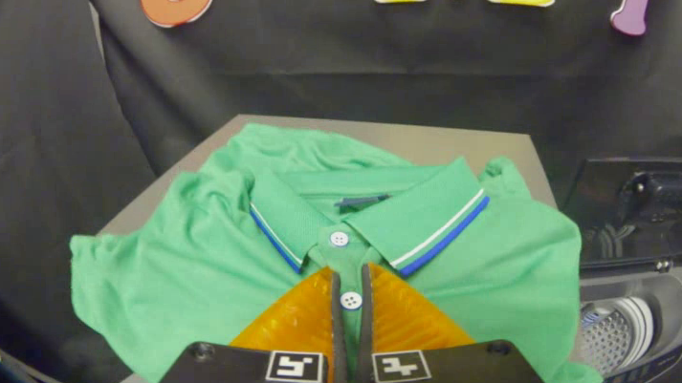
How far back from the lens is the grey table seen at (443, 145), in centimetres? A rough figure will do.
31 cm

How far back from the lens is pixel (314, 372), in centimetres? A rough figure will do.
6 cm

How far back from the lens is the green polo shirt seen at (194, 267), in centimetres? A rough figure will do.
18 cm

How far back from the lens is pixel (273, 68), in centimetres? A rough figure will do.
64 cm

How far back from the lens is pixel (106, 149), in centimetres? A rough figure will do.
73 cm

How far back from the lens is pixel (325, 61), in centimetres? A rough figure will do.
60 cm

